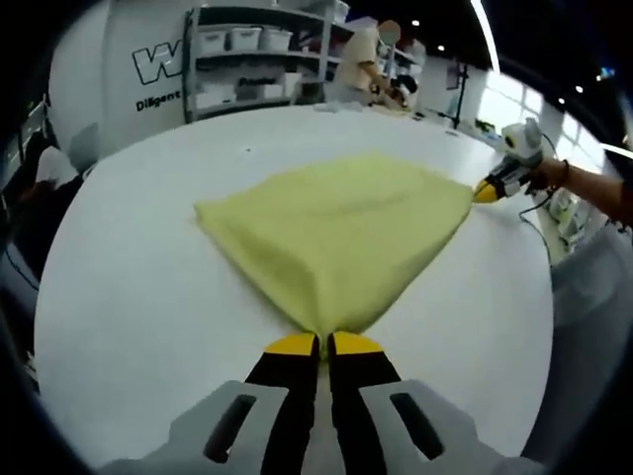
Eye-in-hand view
point 426,182 camera distance: 325 mm
more distant of point 392,130 / point 251,283: point 392,130
point 485,231 camera depth: 248 mm
